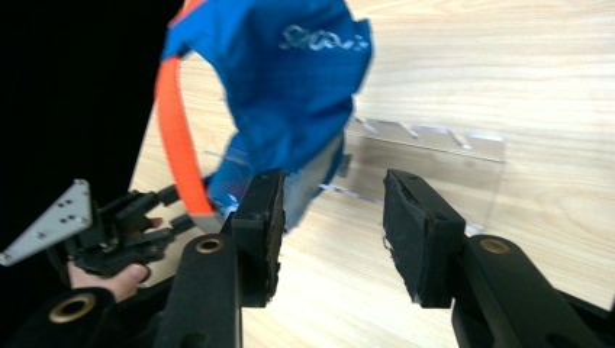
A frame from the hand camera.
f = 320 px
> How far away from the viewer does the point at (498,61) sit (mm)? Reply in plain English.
The camera sees the point at (498,61) at a depth of 279 millimetres.
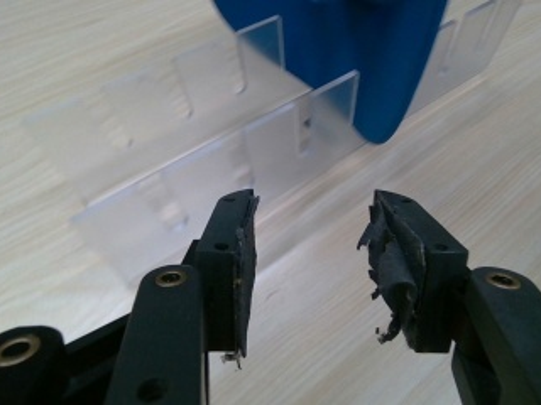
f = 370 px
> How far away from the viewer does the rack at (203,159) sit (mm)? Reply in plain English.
The camera sees the rack at (203,159) at a depth of 156 millimetres.
